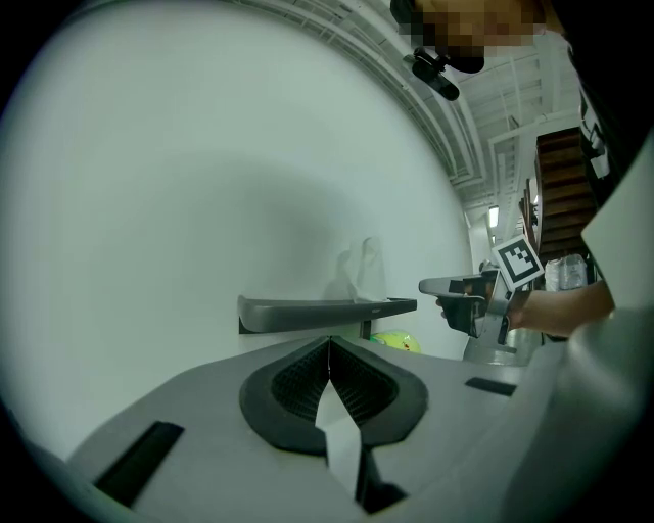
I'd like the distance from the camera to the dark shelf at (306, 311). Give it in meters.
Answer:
around 0.129m
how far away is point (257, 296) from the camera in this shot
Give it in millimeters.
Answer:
around 190mm
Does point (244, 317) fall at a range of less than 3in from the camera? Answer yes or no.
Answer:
no
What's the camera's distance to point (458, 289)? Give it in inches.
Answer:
around 6.9in
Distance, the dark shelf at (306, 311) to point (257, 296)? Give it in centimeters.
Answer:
around 9.7cm
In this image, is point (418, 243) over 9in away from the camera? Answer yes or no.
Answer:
yes
